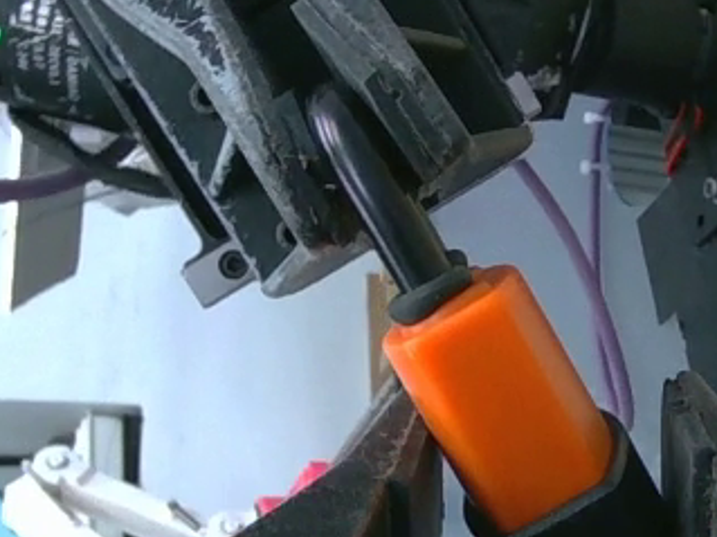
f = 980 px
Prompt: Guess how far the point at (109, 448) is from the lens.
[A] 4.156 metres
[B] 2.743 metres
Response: B

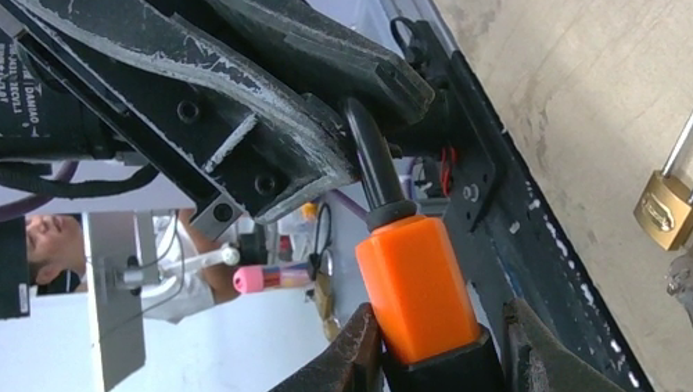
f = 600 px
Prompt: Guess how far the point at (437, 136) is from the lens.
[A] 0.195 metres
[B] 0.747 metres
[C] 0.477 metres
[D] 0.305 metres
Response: C

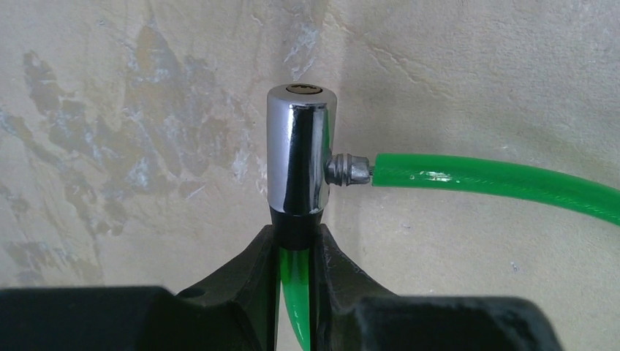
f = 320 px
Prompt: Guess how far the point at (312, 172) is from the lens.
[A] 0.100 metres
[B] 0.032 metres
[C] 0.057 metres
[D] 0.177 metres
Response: A

